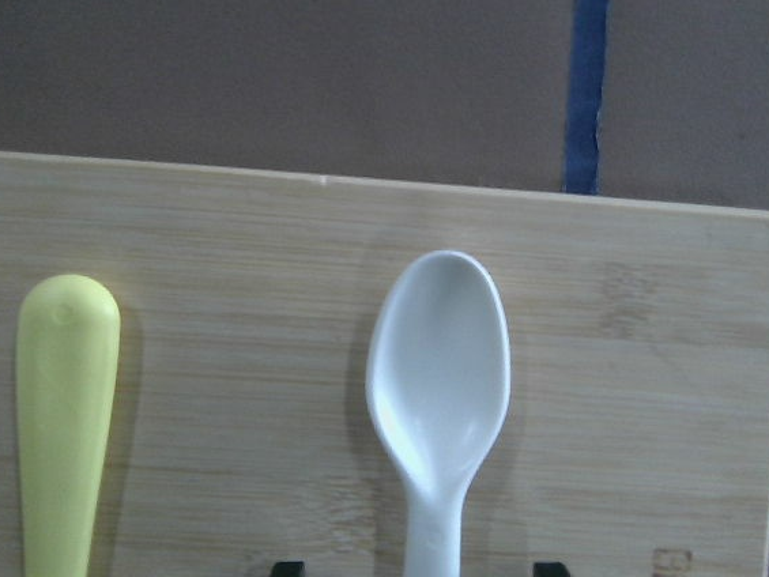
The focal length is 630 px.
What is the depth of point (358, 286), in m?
0.155
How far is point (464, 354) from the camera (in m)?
0.149
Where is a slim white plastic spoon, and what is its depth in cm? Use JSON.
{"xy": [438, 358], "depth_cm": 14.9}
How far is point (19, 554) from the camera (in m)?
0.150
